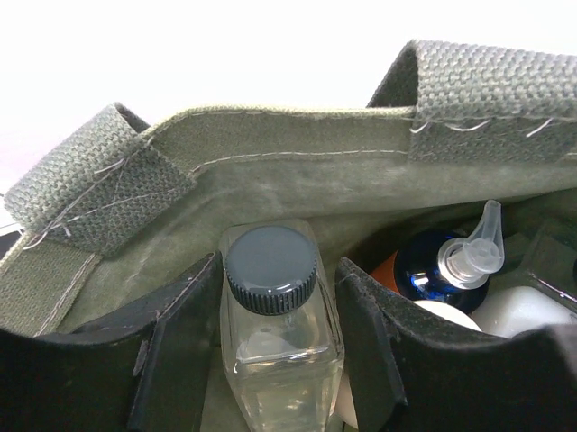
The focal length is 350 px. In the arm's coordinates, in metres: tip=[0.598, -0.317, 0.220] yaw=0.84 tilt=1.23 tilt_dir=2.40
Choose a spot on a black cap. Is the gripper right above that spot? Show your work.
Black cap: pixel (271, 261)
Going straight down, the gripper lands at: (277, 263)
Error right in the picture ≈ -0.002 m
Error up in the picture ≈ -0.003 m
Picture right, in the arm's axes = (cos(yaw), sin(yaw)) = (cos(0.84), sin(0.84)) = (0.667, 0.745)
Picture up, in the arm's axes = (-sin(yaw), cos(yaw)) = (-0.745, 0.667)
Move = error right × picture right + error up × picture up = -0.002 × (0.667, 0.745) + (-0.003) × (-0.745, 0.667) = (0.001, -0.003) m
New position = tip + move = (0.598, -0.317) + (0.001, -0.003) = (0.599, -0.320) m
Distance to move = √(0.001² + (-0.003)²) = 0.003 m
Lined up (within 0.02 m)? 0.003 < 0.02, so yes
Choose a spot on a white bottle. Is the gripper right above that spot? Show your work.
White bottle: pixel (514, 310)
Going straight down, the gripper lands at: (277, 263)
Error right in the picture ≈ 0.120 m
Error up in the picture ≈ -0.016 m
Picture right, in the arm's axes = (cos(yaw), sin(yaw)) = (cos(0.84), sin(0.84)) = (0.667, 0.745)
Picture up, in the arm's axes = (-sin(yaw), cos(yaw)) = (-0.745, 0.667)
Move = error right × picture right + error up × picture up = 0.120 × (0.667, 0.745) + (-0.016) × (-0.745, 0.667) = (0.092, 0.079) m
New position = tip + move = (0.598, -0.317) + (0.092, 0.079) = (0.690, -0.238) m
Distance to move = √(0.092² + 0.079²) = 0.121 m
Lined up (within 0.02 m)? 0.121 ≥ 0.02, so no
